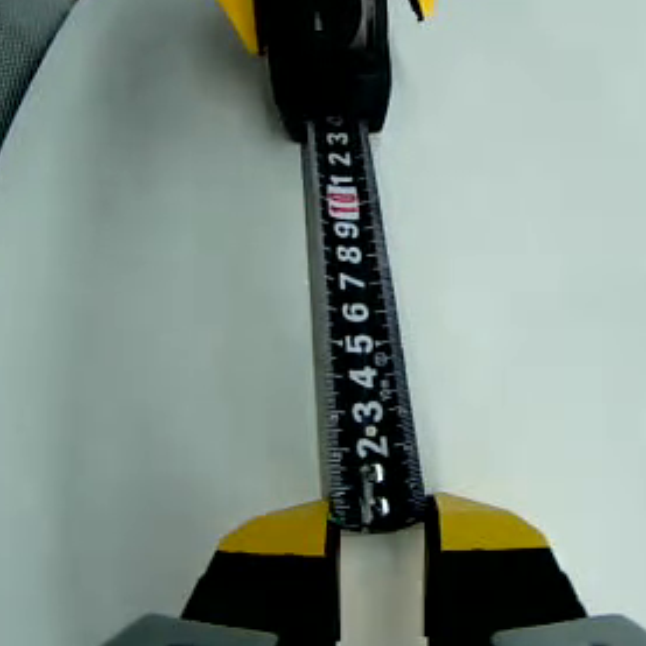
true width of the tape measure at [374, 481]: 23 mm
